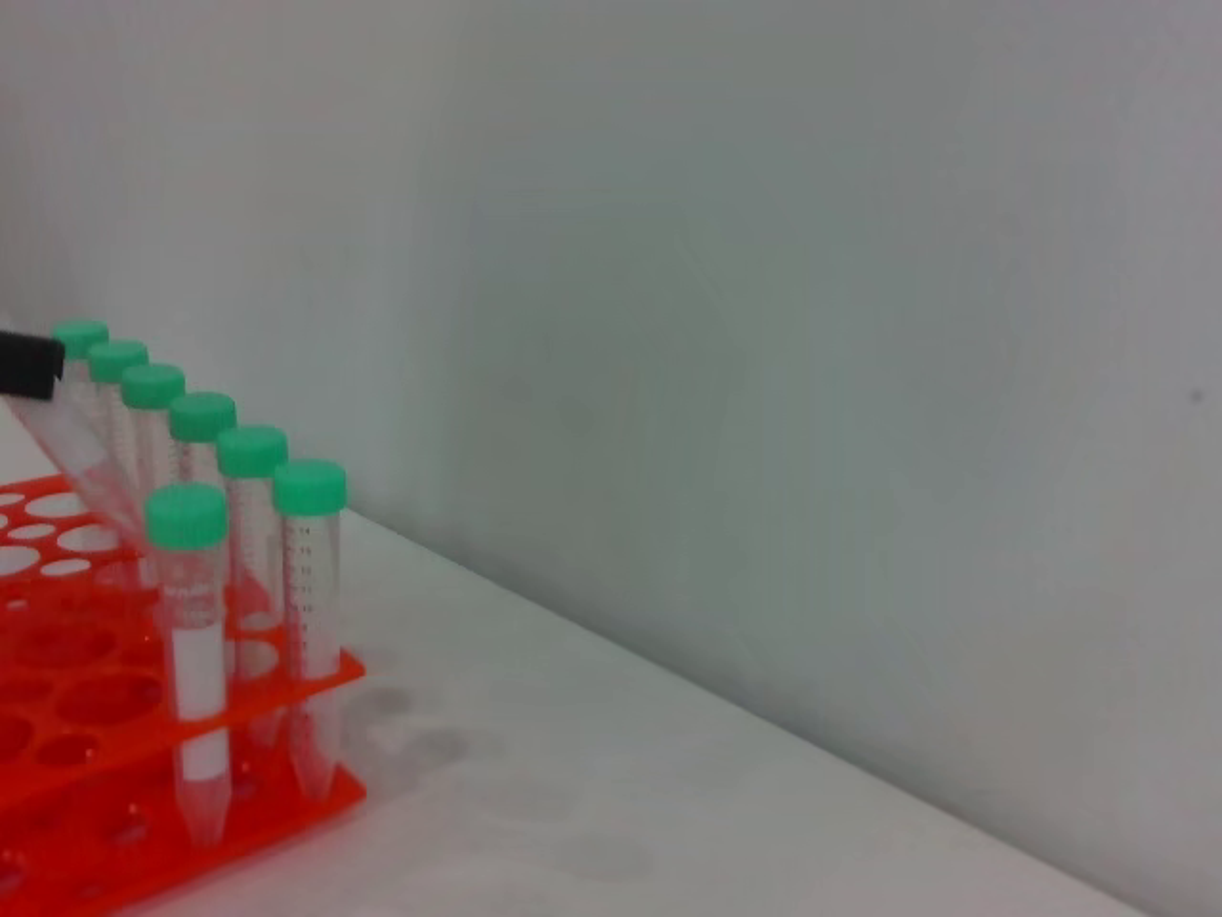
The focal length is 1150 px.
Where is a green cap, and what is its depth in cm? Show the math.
Position in the image: (184, 514)
Endpoints: (186, 484), (186, 549)
Span in the image = 549 - 484 = 65 px
Actual span ≈ 1.9 cm
Distance from the camera = focal length × actual span / span in the image = 1150 × 1.9 / 65 = 33.6 cm
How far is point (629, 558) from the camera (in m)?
0.50
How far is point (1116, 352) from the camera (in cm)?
34.7
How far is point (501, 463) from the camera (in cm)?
53.7
